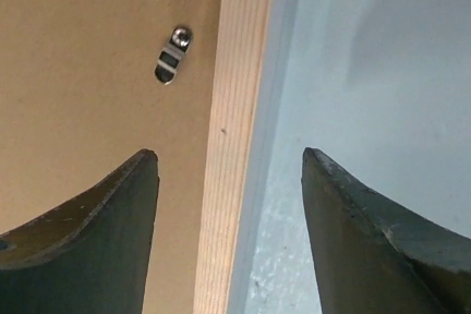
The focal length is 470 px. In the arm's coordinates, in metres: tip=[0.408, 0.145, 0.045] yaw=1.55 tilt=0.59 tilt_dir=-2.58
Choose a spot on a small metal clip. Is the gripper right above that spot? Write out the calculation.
Small metal clip: pixel (180, 39)
Where the gripper would land: (245, 136)
Error right in the image ≈ -0.027 m
Error up in the image ≈ 0.030 m
Image right, in the arm's axes = (cos(yaw), sin(yaw)) = (cos(1.55), sin(1.55)) = (0.021, 1.000)
Image up, in the arm's axes = (-sin(yaw), cos(yaw)) = (-1.000, 0.021)
Move = error right * image right + error up * image up = -0.027 * (0.021, 1.000) + 0.030 * (-1.000, 0.021) = (-0.031, -0.026) m
Goal = tip + move = (0.408, 0.145) + (-0.031, -0.026) = (0.377, 0.119) m
Distance to move = sqrt((-0.031)^2 + (-0.026)^2) = 0.040 m
Lined up (within 0.02 m)? 0.040 >= 0.02, so no
